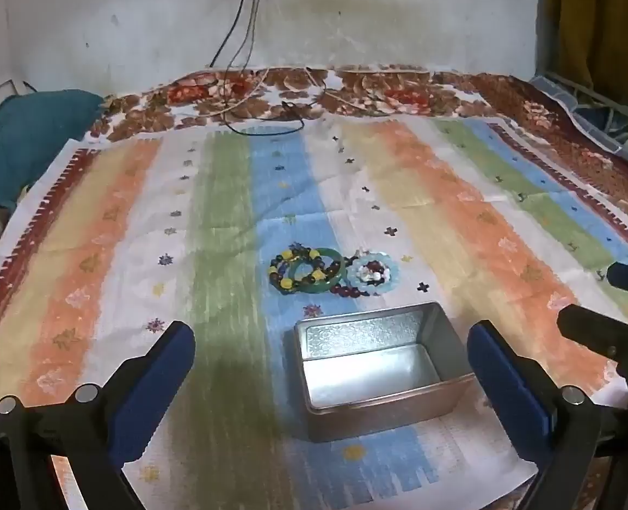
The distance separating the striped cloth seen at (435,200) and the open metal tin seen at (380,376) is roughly 361 millimetres.
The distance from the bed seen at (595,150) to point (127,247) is 1333 millimetres.
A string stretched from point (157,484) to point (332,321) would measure 226 millimetres.
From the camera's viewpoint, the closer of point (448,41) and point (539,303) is point (539,303).
